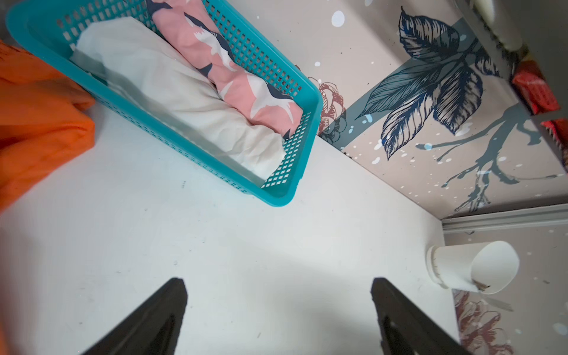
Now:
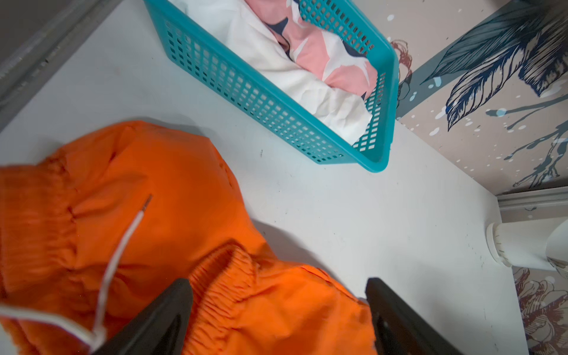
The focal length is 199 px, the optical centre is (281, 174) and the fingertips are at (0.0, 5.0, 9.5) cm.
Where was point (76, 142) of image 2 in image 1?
out of view
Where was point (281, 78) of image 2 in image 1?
[199, 118]
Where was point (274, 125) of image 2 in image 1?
[192, 160]
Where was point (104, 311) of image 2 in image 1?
out of view
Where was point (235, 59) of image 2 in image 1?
[131, 109]
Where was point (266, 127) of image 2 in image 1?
[190, 160]
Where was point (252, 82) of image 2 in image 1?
[150, 128]
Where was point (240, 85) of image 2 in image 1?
[144, 128]
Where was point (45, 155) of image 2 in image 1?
out of view
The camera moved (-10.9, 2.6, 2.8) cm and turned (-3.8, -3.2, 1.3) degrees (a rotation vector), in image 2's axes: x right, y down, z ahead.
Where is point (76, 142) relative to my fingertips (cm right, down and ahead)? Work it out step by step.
Same point in image 1: out of view, so can't triangulate
Depth by eye ≈ 18.7 cm
Right of the camera ≈ -19.3 cm
Down from the camera ≈ -2.8 cm
From the fingertips = (right, down, depth) − fingertips = (-19.3, -2.8, 18.7) − (0.0, 5.0, 9.5) = (-19.3, -7.8, 9.2) cm
Between the fingers? no
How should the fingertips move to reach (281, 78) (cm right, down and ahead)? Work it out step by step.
Same point in image 1: (199, 118)
Lens distortion: small
Corrected for the turn = (199, 118) rotated by (3.8, 3.2, -1.3) degrees = (209, 107)
Disparity in x = 209 − 281 = -72 px
Pixels from centre = 209 − 281 = -72 px
Depth = (focal length × move right − pixels from centre × move ahead) ÷ disparity = (199 × (-10.9) − (-72) × 2.8) ÷ (-72) = (-2169.1 − (-201.6)) ÷ (-72) = -1967.5 ÷ (-72) = 27.3 cm
Right of the camera ≈ 0.0 cm
Down from the camera ≈ -12.3 cm
From the fingertips = (right, down, depth) − fingertips = (0.0, -12.3, 27.3) − (0.0, 5.0, 9.5) = (0.0, -17.3, 17.8) cm
Between the fingers? no
